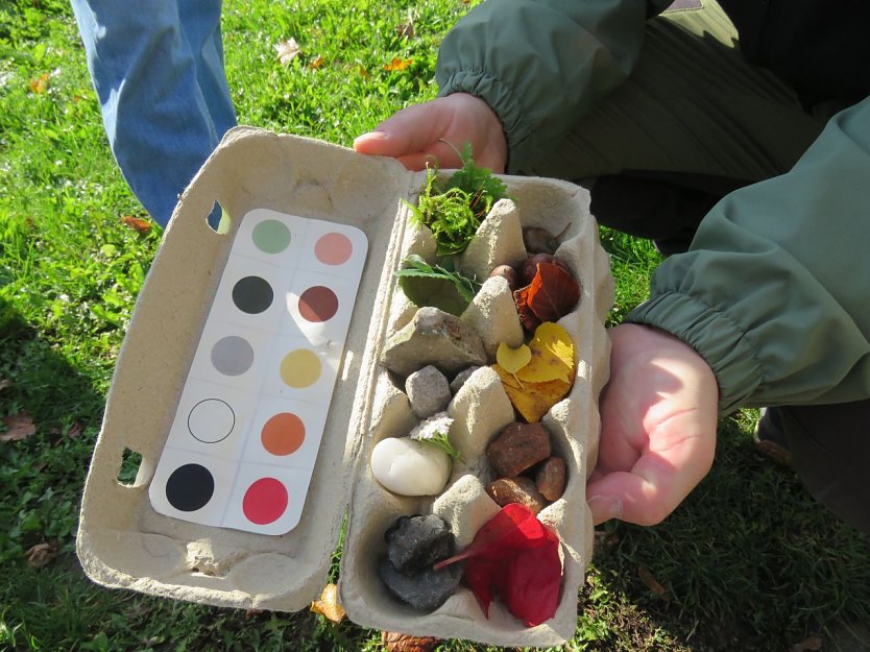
### The color chart card @ (262, 375): how wide?
~8.1 centimeters.

### Determine the length of the color chart card @ (262, 375).
~18.2 centimeters.

### Before I go further, how long is the gray rock @ (433, 344)?
~5.1 centimeters.

### What's the spatial distance between the gray pebble @ (421, 584) and the gray rock @ (433, 344)?
~12.0 centimeters.

### I need the length of the white egg-shaped stone @ (410, 466).
~4.0 centimeters.

